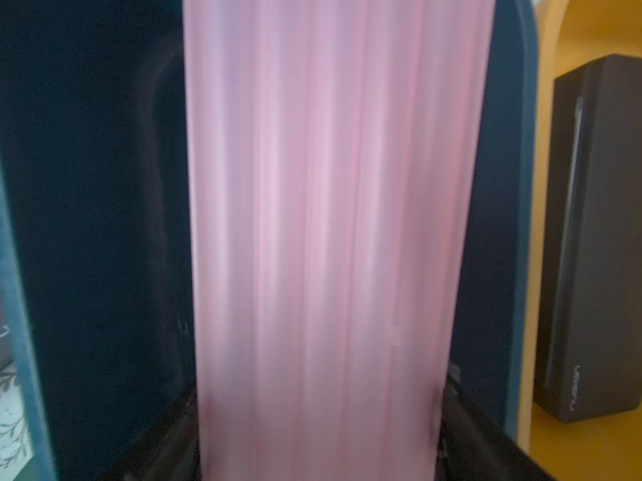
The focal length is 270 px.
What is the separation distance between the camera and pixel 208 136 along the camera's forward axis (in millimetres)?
67

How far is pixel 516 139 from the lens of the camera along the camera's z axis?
0.322ft

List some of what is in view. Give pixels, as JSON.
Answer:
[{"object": "pink pencil case", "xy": [322, 208]}]

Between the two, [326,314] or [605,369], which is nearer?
[326,314]

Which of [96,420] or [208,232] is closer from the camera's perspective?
[208,232]

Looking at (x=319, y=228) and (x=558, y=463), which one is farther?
(x=558, y=463)

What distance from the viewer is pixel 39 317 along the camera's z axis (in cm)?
8.3

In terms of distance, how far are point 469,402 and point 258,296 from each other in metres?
0.07

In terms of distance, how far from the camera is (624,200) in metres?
0.15

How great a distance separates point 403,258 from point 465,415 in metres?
0.04

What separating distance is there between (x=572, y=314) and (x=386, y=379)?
0.484 ft

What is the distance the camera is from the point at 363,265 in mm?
76

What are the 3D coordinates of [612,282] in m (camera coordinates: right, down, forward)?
(0.173, 0.023, 0.161)

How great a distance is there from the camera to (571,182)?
14.9 centimetres

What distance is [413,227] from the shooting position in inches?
3.00

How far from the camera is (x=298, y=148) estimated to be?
6.9 cm

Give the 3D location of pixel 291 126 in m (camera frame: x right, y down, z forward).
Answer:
(-0.008, -0.027, 0.068)

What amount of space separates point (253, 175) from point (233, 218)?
12 millimetres
